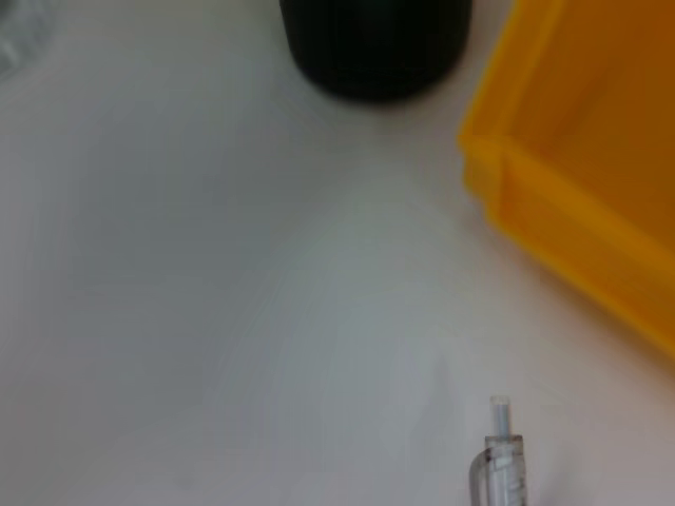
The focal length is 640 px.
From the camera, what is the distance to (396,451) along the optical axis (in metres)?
0.221

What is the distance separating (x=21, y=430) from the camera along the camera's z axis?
23.2 centimetres

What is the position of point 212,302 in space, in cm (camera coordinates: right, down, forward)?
(-5.1, 1.8, 24.6)

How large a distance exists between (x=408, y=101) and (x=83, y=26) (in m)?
0.156

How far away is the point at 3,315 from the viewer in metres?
0.249

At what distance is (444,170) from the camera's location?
261 millimetres

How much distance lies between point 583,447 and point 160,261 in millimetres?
169

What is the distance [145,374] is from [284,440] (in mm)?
58

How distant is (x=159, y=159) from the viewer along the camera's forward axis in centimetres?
27.1

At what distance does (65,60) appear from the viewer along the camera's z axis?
294 millimetres

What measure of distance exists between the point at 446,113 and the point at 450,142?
0.046ft

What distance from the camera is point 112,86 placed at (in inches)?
11.29

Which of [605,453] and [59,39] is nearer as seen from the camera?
[605,453]

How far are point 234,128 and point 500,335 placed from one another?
140mm

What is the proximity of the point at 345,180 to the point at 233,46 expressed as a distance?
8.6 cm

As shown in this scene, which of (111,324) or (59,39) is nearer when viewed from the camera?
(111,324)

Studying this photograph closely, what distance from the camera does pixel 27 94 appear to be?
0.946 feet

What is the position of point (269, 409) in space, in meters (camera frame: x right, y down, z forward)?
(-0.027, 0.056, 0.229)

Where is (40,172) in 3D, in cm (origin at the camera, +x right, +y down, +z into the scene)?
(-12.9, -3.5, 27.3)

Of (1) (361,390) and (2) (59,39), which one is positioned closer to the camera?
(1) (361,390)

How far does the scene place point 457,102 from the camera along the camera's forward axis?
27.3 cm
